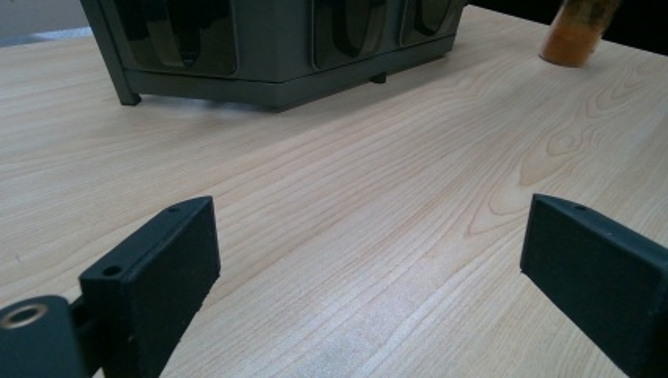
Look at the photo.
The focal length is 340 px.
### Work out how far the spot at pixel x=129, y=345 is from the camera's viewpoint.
Depth: 6.1 cm.

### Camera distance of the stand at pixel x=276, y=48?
Close to 26.0 cm.

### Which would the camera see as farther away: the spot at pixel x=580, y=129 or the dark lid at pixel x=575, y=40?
Probably the dark lid at pixel x=575, y=40.

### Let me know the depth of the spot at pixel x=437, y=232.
20.5 cm from the camera.

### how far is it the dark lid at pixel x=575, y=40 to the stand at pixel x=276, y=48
Best guess: 38.5 cm.

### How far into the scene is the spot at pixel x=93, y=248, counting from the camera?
Depth: 18.3 cm.

